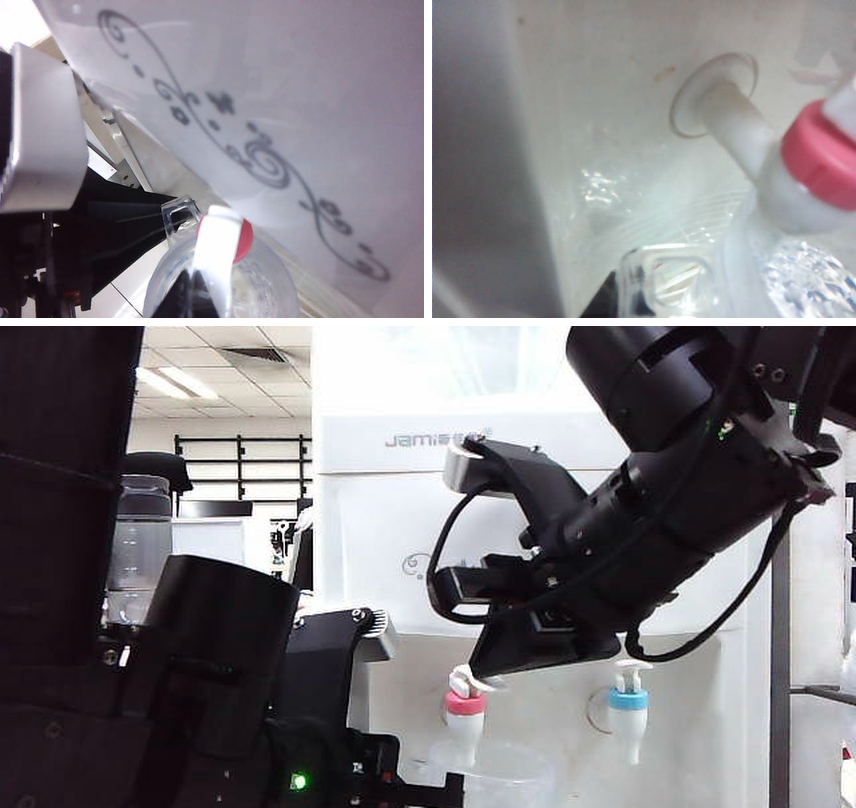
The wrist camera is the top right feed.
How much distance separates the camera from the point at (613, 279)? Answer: 9.0 cm
